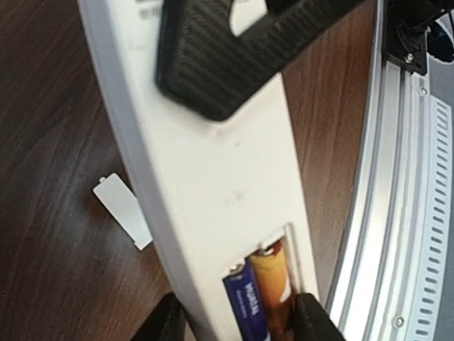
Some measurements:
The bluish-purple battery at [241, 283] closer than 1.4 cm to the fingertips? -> Nope.
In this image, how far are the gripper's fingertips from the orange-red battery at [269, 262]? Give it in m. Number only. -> 0.025
